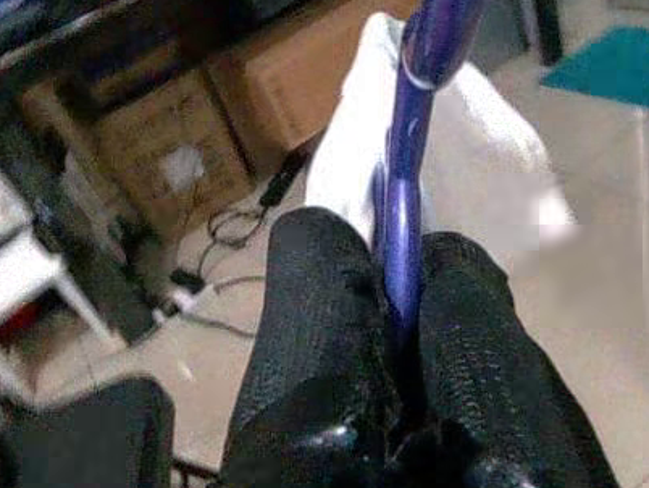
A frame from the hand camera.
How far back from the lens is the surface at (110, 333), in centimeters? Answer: Roughly 140.0cm.
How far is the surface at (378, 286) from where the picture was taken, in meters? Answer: Roughly 0.079m.
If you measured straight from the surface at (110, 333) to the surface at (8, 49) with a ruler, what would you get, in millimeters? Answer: Roughly 608mm.
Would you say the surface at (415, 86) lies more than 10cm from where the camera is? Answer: Nope.
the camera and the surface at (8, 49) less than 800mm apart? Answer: Nope.
